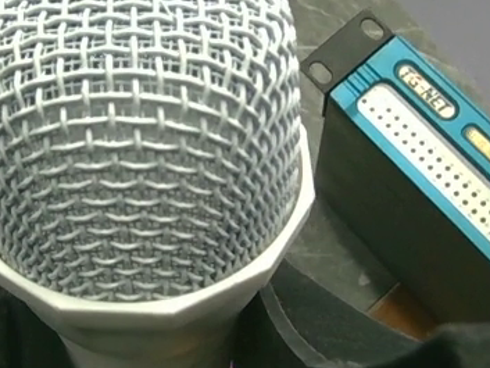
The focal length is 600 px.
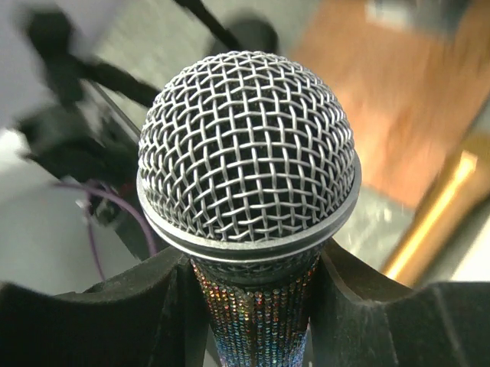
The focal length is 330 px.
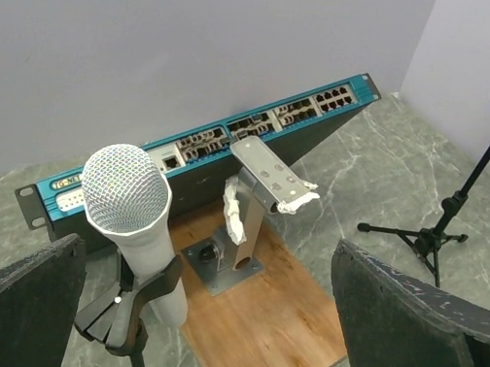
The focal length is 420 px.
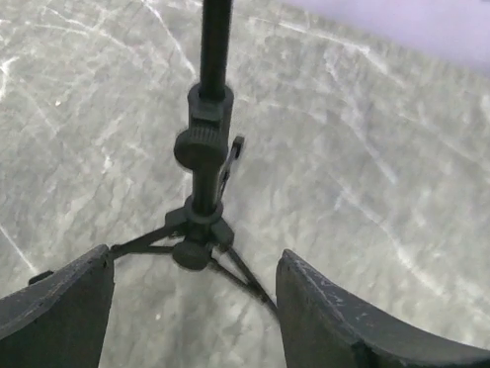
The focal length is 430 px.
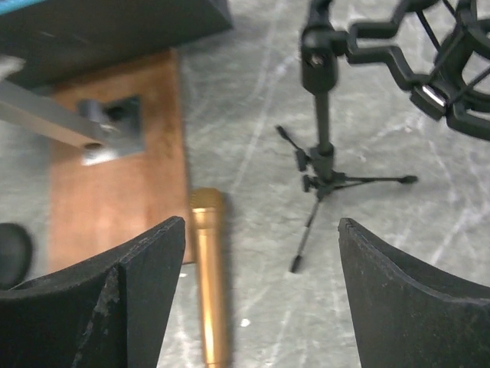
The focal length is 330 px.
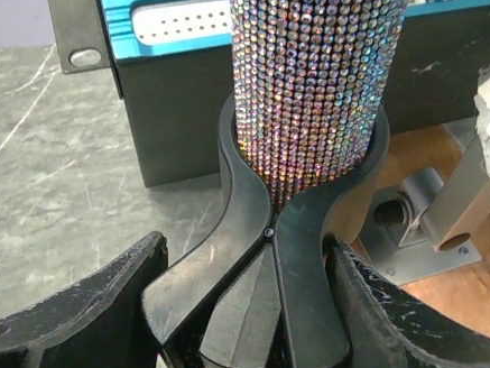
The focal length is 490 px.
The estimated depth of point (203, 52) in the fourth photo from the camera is sixteen centimetres.
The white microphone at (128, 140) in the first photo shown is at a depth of seven centimetres.
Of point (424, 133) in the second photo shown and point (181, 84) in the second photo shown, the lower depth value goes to point (181, 84) in the second photo shown.
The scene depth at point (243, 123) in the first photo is seven centimetres.
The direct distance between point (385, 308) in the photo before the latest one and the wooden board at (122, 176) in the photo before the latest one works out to forty-eight centimetres.
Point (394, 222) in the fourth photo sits thirty-five centimetres from the camera.
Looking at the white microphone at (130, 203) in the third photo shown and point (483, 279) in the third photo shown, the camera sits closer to the white microphone at (130, 203) in the third photo shown.
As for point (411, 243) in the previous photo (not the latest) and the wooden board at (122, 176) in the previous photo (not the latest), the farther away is the wooden board at (122, 176) in the previous photo (not the latest).
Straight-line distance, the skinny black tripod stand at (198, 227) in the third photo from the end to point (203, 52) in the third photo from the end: eleven centimetres.
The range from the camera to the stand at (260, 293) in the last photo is eleven centimetres.
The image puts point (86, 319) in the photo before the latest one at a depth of eight centimetres.
